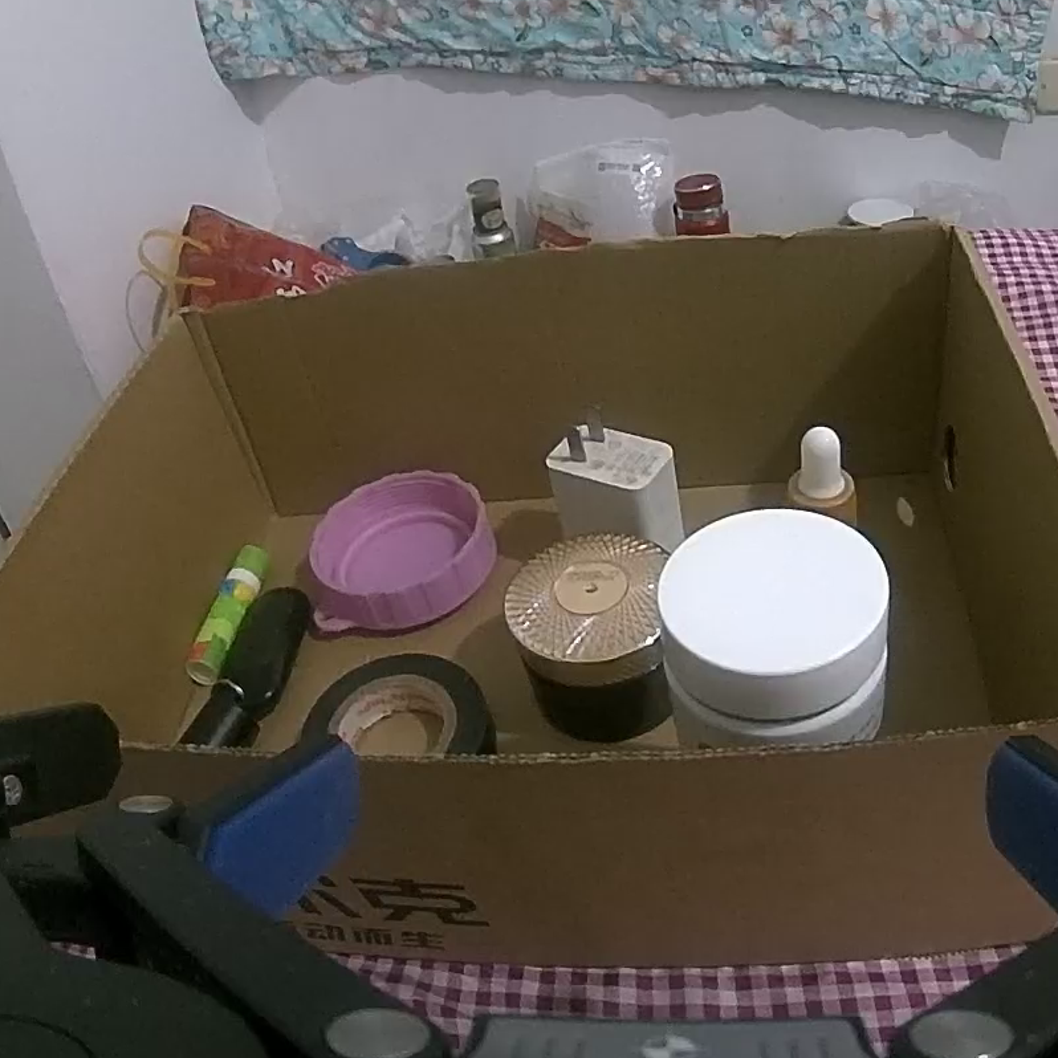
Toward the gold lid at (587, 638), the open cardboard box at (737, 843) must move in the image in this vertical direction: up.
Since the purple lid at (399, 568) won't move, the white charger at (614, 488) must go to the left in the image to meet it.
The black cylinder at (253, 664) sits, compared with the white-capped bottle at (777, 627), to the left in the photo.
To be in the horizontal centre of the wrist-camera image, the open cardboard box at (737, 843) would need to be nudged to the left.
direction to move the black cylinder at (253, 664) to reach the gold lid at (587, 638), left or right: right
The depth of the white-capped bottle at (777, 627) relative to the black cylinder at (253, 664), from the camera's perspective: closer.
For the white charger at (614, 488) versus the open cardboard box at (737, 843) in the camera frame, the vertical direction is up.
